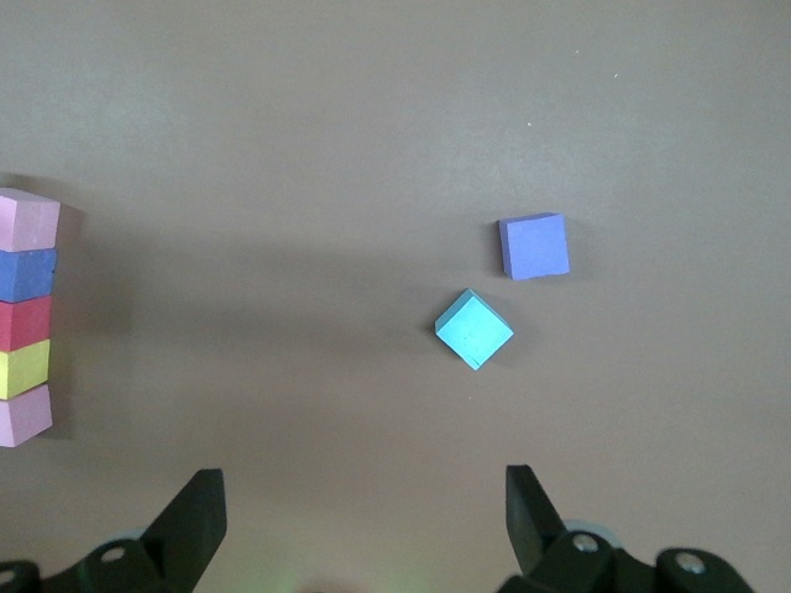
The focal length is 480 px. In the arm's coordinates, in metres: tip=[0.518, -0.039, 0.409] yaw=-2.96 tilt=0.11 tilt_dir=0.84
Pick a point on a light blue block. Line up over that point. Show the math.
Light blue block: pixel (471, 326)
Spot straight below the gripper: (416, 284)
Gap right in the image ≈ 0.061 m
Gap up in the image ≈ -0.038 m
Image right, in the arm's axes = (cos(yaw), sin(yaw)) = (cos(-2.96), sin(-2.96)) = (-0.984, -0.181)
Image up, in the arm's axes = (-sin(yaw), cos(yaw)) = (0.181, -0.984)
Move = gap right * image right + gap up * image up = 0.061 * (-0.984, -0.181) + (-0.038) * (0.181, -0.984) = (-0.067, 0.026) m
Target = tip + move = (0.518, -0.039) + (-0.067, 0.026) = (0.451, -0.013) m
Length of the move = sqrt((-0.067)^2 + 0.026^2) = 0.072 m
Already lined up (within 0.02 m)? 0.072 >= 0.02, so no
